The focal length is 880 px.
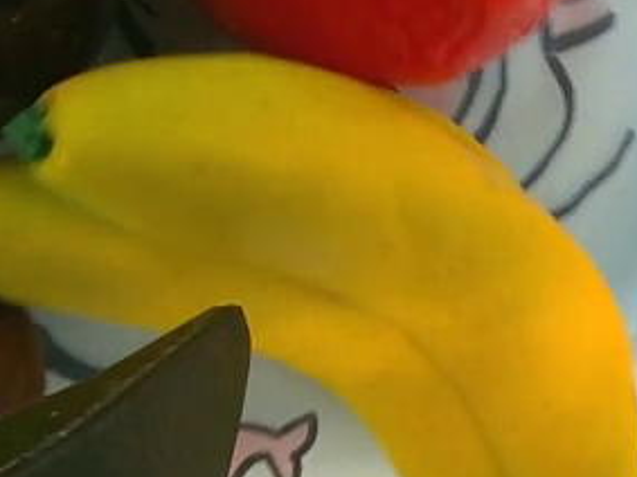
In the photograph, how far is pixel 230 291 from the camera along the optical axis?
155 mm

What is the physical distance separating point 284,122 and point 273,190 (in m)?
0.01

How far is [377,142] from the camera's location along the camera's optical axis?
14.3 cm

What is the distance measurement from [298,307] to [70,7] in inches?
2.35

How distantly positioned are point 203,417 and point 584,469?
6.7 centimetres

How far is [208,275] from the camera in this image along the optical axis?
0.503 feet

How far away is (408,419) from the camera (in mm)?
160

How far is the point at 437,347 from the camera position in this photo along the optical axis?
0.510 feet

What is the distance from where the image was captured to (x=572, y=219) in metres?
0.23

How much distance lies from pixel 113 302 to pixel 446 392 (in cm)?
5.9

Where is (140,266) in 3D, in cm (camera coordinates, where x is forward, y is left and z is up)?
(15.1, 2.9, -0.4)

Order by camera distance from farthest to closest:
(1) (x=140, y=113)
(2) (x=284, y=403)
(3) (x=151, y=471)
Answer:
(2) (x=284, y=403) > (1) (x=140, y=113) > (3) (x=151, y=471)

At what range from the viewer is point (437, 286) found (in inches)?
5.92

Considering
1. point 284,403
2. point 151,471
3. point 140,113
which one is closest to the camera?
point 151,471

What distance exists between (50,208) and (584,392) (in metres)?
0.09

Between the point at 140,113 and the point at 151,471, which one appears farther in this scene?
the point at 140,113

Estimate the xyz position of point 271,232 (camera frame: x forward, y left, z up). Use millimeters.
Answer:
(145, 8, 1)

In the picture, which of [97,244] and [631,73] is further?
[631,73]

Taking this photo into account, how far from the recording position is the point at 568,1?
20.8 cm

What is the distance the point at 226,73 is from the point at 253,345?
0.158 feet

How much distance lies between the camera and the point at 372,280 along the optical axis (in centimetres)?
15.1

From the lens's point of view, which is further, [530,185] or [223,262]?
[530,185]

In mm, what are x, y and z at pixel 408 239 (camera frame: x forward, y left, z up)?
(146, -15, 0)
